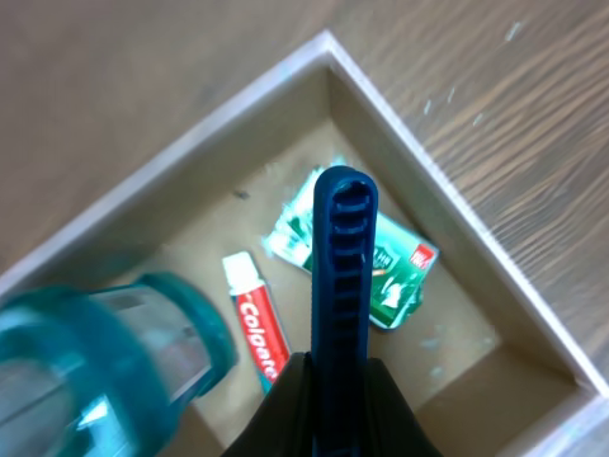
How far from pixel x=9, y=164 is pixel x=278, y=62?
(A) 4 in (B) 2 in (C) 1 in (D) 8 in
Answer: D
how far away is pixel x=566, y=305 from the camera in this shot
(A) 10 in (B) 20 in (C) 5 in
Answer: A
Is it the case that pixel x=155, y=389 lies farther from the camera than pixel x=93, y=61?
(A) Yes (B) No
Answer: B
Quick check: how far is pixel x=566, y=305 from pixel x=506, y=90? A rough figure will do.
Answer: 6 in
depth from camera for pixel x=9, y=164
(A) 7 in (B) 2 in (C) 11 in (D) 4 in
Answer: C
